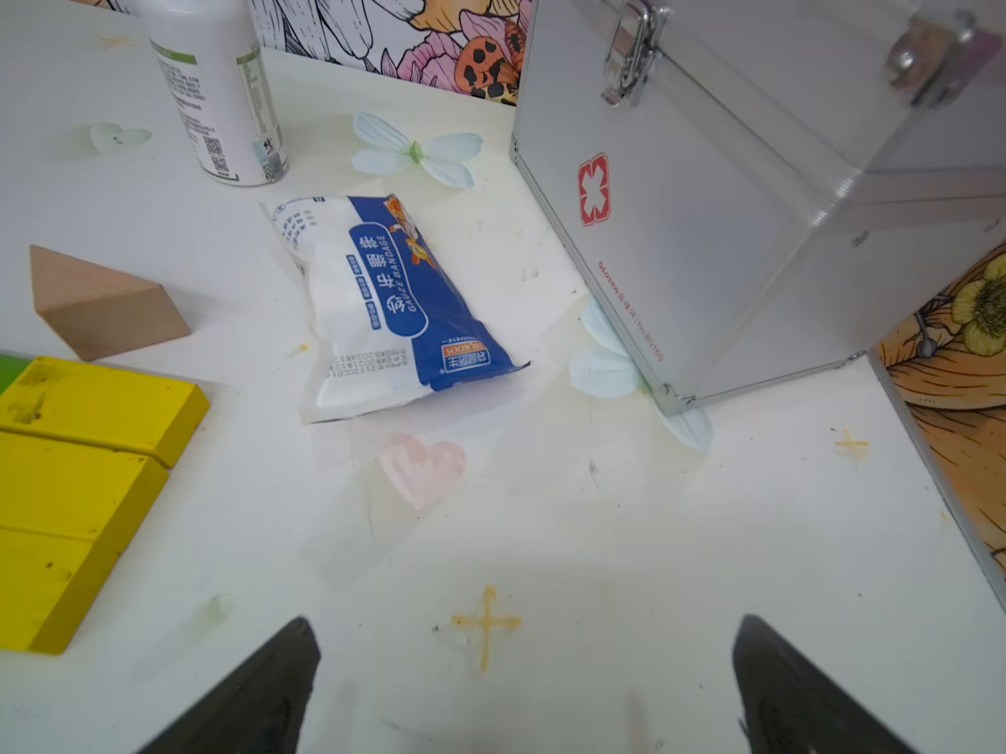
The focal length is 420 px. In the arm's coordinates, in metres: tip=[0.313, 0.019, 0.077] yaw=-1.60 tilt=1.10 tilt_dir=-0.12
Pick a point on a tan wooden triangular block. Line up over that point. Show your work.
Tan wooden triangular block: pixel (113, 312)
Where the gripper would land: (492, 667)
Offset right in the picture ≈ -0.171 m
Offset up in the picture ≈ 0.117 m
Picture right, in the arm's axes = (cos(yaw), sin(yaw)) = (cos(-1.60), sin(-1.60)) = (-0.029, -1.000)
Picture up, in the arm's axes = (-sin(yaw), cos(yaw)) = (1.000, -0.029)
Move = offset right × picture right + offset up × picture up = -0.171 × (-0.029, -1.000) + 0.117 × (1.000, -0.029) = (0.122, 0.168) m
Goal = tip + move = (0.313, 0.019) + (0.122, 0.168) = (0.435, 0.187) m
Distance to move = √(0.122² + 0.168²) = 0.208 m
Lined up to begin with (within 0.02 m)? 0.208 ≥ 0.02, so no
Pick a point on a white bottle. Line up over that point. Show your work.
White bottle: pixel (201, 32)
Where the gripper would land: (492, 667)
Offset right in the picture ≈ -0.165 m
Offset up in the picture ≈ 0.242 m
Picture right, in the arm's axes = (cos(yaw), sin(yaw)) = (cos(-1.60), sin(-1.60)) = (-0.029, -1.000)
Picture up, in the arm's axes = (-sin(yaw), cos(yaw)) = (1.000, -0.029)
Move = offset right × picture right + offset up × picture up = -0.165 × (-0.029, -1.000) + 0.242 × (1.000, -0.029) = (0.247, 0.158) m
Goal = tip + move = (0.313, 0.019) + (0.247, 0.158) = (0.560, 0.177) m
Distance to move = √(0.247² + 0.158²) = 0.293 m
Lined up to begin with (within 0.02 m)? 0.293 ≥ 0.02, so no
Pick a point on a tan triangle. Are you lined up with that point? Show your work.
Tan triangle: pixel (71, 281)
Where the gripper would land: (492, 667)
Offset right in the picture ≈ -0.188 m
Offset up in the picture ≈ 0.125 m
Picture right, in the arm's axes = (cos(yaw), sin(yaw)) = (cos(-1.60), sin(-1.60)) = (-0.029, -1.000)
Picture up, in the arm's axes = (-sin(yaw), cos(yaw)) = (1.000, -0.029)
Move = offset right × picture right + offset up × picture up = -0.188 × (-0.029, -1.000) + 0.125 × (1.000, -0.029) = (0.130, 0.184) m
Goal = tip + move = (0.313, 0.019) + (0.130, 0.184) = (0.443, 0.203) m
Distance to move = √(0.130² + 0.184²) = 0.225 m
Lined up (within 0.02 m)? 0.225 ≥ 0.02, so no
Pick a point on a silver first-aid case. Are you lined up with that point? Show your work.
Silver first-aid case: pixel (779, 161)
Where the gripper would land: (492, 667)
Offset right in the picture ≈ 0.080 m
Offset up in the picture ≈ 0.130 m
Picture right, in the arm's axes = (cos(yaw), sin(yaw)) = (cos(-1.60), sin(-1.60)) = (-0.029, -1.000)
Picture up, in the arm's axes = (-sin(yaw), cos(yaw)) = (1.000, -0.029)
Move = offset right × picture right + offset up × picture up = 0.080 × (-0.029, -1.000) + 0.130 × (1.000, -0.029) = (0.128, -0.084) m
Goal = tip + move = (0.313, 0.019) + (0.128, -0.084) = (0.441, -0.065) m
Distance to move = √(0.128² + (-0.084)²) = 0.153 m
Lined up (within 0.02 m)? 0.153 ≥ 0.02, so no
